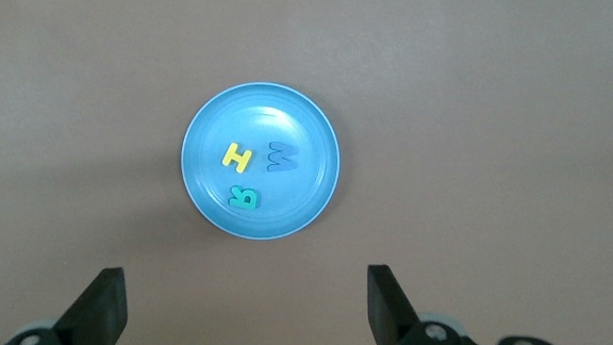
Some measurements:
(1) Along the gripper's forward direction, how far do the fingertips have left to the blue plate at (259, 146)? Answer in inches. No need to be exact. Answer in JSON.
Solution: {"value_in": 14}
